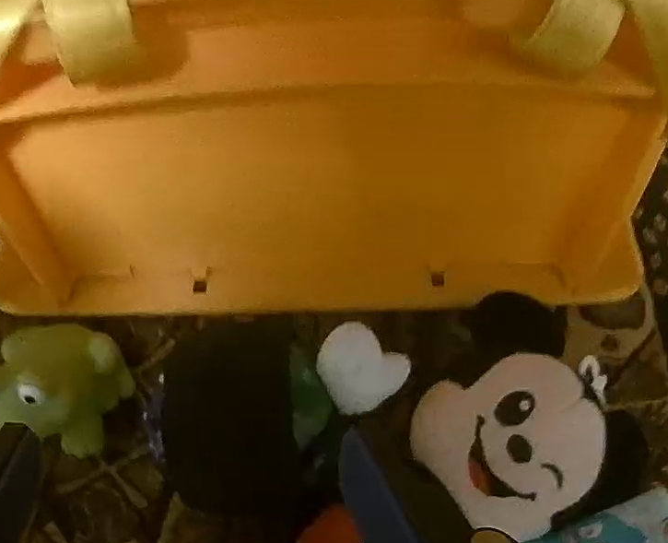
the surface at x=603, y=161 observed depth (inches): 7.0
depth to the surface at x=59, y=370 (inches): 6.9
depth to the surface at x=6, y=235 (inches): 7.0
